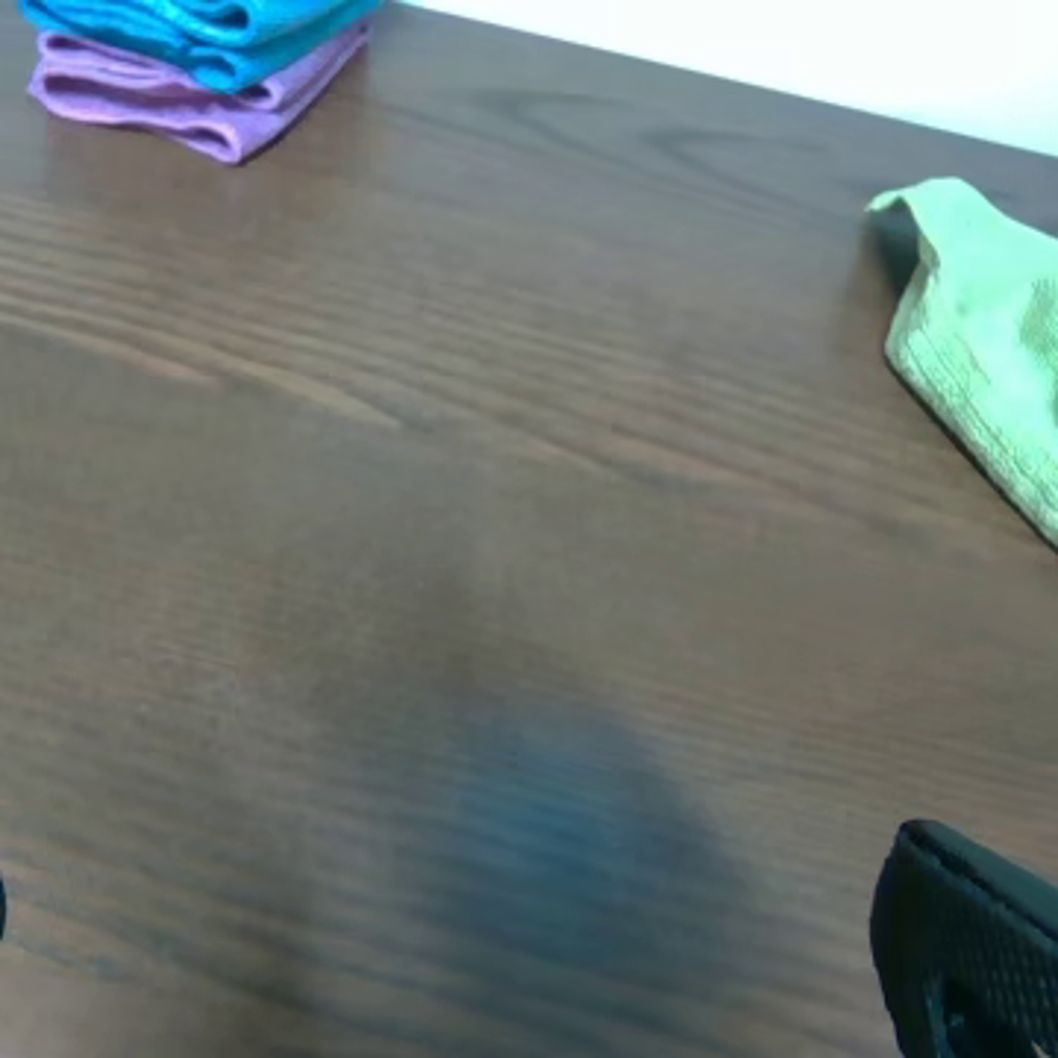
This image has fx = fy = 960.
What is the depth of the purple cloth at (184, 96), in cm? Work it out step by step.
True span: about 12.3 cm
Edges: (40, 102), (319, 91)
Apparent span = sqrt((319 - 40)^2 + (102 - 91)^2) = 279 px
Depth = focal length * true span / apparent span = 960 * 12.3 / 279 = 42.3 cm
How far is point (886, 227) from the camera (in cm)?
46.8
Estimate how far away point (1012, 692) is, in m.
0.287
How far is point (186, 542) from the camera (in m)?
0.275
